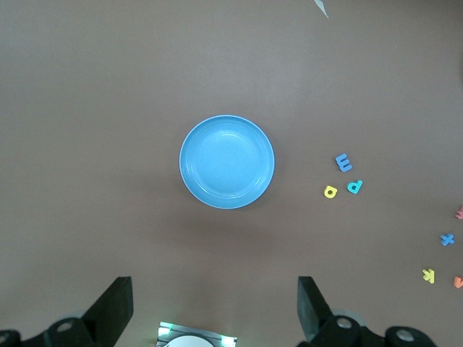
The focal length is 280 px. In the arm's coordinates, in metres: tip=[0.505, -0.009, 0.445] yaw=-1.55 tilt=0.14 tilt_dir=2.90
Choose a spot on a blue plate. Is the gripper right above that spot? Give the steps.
Blue plate: at (227, 158)
Going straight down, the gripper lands at: (236, 159)
Offset right in the picture ≈ -0.019 m
Offset up in the picture ≈ 0.000 m
Picture right, in the arm's axes = (cos(yaw), sin(yaw)) = (cos(-1.55), sin(-1.55)) = (0.021, -1.000)
Picture up, in the arm's axes = (-sin(yaw), cos(yaw)) = (1.000, 0.021)
Move = offset right × picture right + offset up × picture up = -0.019 × (0.021, -1.000) + 0.000 × (1.000, 0.021) = (0.000, 0.019) m
New position = tip + move = (0.505, -0.009) + (0.000, 0.019) = (0.505, 0.010) m
Length of the move = √(0.000² + 0.019²) = 0.019 m
Lined up (within 0.02 m)? 0.019 < 0.02, so yes
